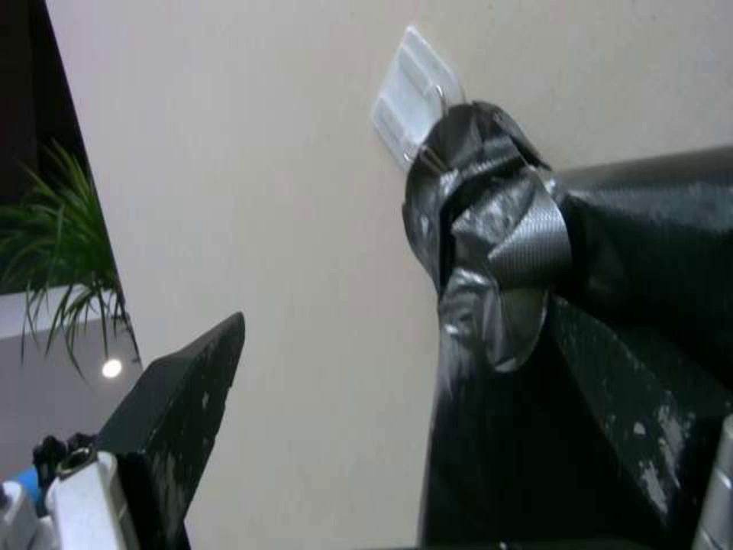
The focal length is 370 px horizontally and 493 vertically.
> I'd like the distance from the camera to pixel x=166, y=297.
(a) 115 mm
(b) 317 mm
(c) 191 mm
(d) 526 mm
d
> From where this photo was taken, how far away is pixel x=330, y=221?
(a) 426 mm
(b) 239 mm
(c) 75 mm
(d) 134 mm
b
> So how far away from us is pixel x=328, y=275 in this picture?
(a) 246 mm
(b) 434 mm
a
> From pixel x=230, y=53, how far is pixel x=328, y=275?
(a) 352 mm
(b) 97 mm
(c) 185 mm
c
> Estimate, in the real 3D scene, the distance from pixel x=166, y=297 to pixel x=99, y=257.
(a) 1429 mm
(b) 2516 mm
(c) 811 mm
c
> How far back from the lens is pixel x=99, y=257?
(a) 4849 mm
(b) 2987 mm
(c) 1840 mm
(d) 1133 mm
d
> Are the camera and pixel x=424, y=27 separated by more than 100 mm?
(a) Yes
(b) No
a
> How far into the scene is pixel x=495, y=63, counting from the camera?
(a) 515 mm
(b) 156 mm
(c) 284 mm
b
